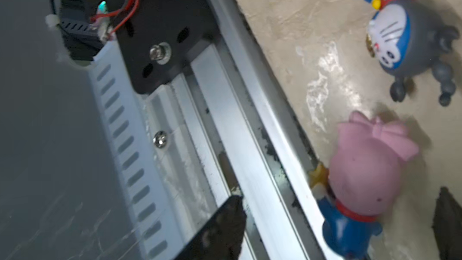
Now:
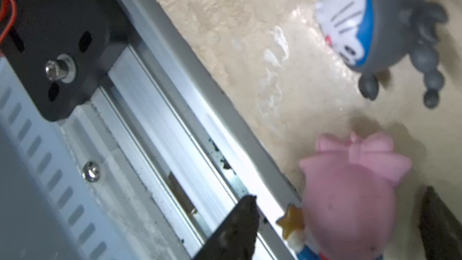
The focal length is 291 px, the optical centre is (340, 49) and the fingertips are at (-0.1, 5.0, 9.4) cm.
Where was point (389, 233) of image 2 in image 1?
[395, 195]
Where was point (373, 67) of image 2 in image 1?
[404, 72]
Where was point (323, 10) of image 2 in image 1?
[375, 25]
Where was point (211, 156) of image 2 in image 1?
[259, 141]
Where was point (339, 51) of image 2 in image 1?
[382, 55]
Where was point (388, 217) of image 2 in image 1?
[395, 183]
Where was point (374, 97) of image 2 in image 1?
[401, 100]
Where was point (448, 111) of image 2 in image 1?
[457, 119]
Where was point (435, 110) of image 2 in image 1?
[447, 109]
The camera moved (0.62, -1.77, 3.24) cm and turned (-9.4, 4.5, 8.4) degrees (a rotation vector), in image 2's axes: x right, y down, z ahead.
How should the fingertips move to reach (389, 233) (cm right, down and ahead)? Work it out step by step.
In image 1: (395, 195)
Lens distortion: small
With the camera's turn undone = (395, 195) rotated by (9.4, -4.5, -8.4) degrees = (385, 131)
Shift in y = 131 − 233 = -102 px
Pixels from centre = 131 − 49 = 82 px
Depth = (focal length × move down − pixels from centre × move ahead) ÷ shift = (291 × (-1.77) − 82 × 3.24) ÷ (-102) = (-515.07 − 265.68) ÷ (-102) = -780.75 ÷ (-102) = 7.7 cm
Right of the camera ≈ 1.3 cm
Down from the camera ≈ 4.5 cm
From the fingertips = (right, down, depth) − fingertips = (1.3, 4.5, 7.7) − (-0.1, 5.0, 9.4) = (1.4, -0.5, -1.7) cm
Would the fingertips close on that exact spot? maybe
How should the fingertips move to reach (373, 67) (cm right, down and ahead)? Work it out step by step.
In image 1: (404, 72)
Lens distortion: small
With the camera's turn undone = (404, 72) rotated by (9.4, -4.5, -8.4) degrees = (380, 16)
Shift in y = 16 − 67 = -51 px
Pixels from centre = 16 − 49 = -33 px
Depth = (focal length × move down − pixels from centre × move ahead) ÷ shift = (291 × (-1.77) − (-33) × 3.24) ÷ (-51) = (-515.07 − (-106.92)) ÷ (-51) = -408.15 ÷ (-51) = 8.0 cm
Right of the camera = (x − centre x) × depth ÷ focal length = (373 − 340) × 8.0 ÷ 291 = 0.9 cm
Down from the camera = (y − centre y) × depth ÷ focal length = (67 − 49) × 8.0 ÷ 291 = 0.5 cm
From the fingertips = (right, down, depth) − fingertips = (0.9, 0.5, 8.0) − (-0.1, 5.0, 9.4) = (1.0, -4.5, -1.4) cm
Would the fingertips close on that exact spot? no
